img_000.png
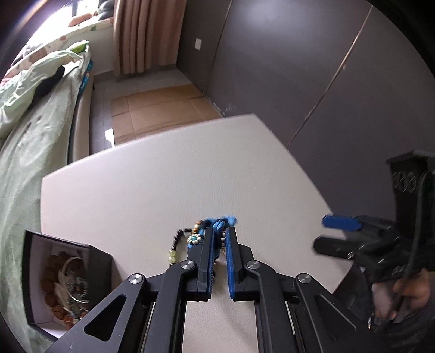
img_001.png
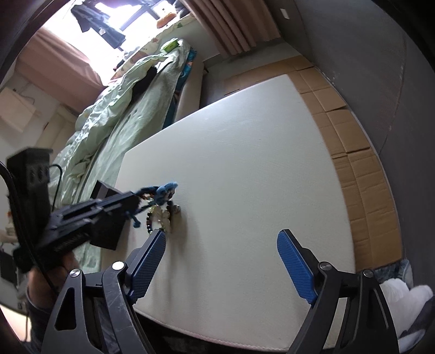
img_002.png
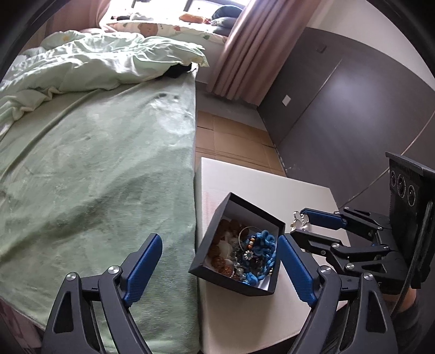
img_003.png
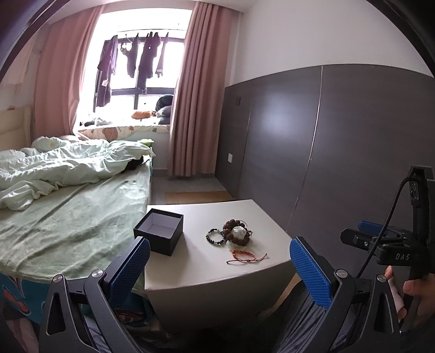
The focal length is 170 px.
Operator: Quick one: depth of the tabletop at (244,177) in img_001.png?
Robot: 18.8 cm.
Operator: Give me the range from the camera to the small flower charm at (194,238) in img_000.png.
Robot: Around 13.7 cm.
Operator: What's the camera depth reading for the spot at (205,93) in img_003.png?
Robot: 167.7 cm or so.
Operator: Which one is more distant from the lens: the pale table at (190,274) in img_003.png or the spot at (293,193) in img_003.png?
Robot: The spot at (293,193) in img_003.png sits farther back.
